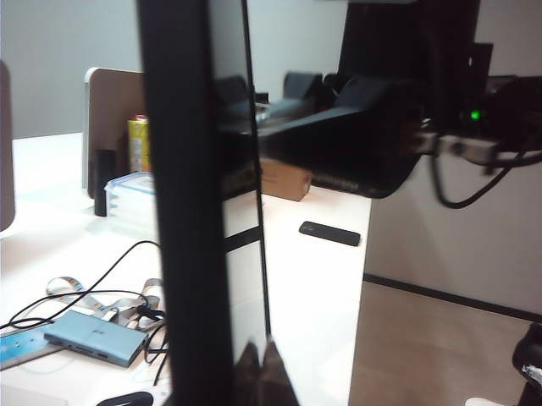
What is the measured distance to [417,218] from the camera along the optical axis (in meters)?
2.232

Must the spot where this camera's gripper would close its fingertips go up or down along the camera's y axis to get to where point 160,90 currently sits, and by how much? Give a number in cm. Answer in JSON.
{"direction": "up", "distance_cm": 6.5}

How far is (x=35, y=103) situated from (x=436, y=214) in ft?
8.333

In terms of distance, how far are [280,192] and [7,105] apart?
0.821m

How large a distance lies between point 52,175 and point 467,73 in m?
1.248

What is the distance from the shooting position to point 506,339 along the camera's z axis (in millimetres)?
2013

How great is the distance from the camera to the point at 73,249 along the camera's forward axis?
76.9cm

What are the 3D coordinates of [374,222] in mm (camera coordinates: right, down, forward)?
(578, 113, 2305)

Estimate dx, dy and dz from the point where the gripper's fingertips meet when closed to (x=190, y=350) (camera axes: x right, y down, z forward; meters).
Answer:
(-0.013, 0.000, 0.004)

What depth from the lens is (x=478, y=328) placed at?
2073 millimetres

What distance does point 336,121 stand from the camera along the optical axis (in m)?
0.188

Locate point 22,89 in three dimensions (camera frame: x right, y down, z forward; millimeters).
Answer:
(-1614, -726, 2432)

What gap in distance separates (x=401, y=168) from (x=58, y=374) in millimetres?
483

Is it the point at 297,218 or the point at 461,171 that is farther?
the point at 461,171

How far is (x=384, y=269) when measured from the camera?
2.384 m

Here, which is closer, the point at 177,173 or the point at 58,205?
the point at 177,173

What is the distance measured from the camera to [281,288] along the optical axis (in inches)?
29.45

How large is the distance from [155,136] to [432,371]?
189.0cm

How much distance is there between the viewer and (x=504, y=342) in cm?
197.3

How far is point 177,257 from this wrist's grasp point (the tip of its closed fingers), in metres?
0.029

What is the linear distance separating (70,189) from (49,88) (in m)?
1.670

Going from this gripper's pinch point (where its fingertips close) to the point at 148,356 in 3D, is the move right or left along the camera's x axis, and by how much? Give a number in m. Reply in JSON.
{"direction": "left", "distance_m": 0.166}

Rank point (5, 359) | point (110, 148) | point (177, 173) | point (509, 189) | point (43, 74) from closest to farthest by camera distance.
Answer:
point (177, 173) < point (5, 359) < point (110, 148) < point (509, 189) < point (43, 74)

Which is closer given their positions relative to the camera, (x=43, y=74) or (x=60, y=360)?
(x=60, y=360)

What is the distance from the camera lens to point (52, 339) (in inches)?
19.94

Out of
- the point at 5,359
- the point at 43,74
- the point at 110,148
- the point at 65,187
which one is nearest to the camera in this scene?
the point at 5,359

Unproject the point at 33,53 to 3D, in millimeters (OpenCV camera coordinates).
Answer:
(-1495, -920, 2352)
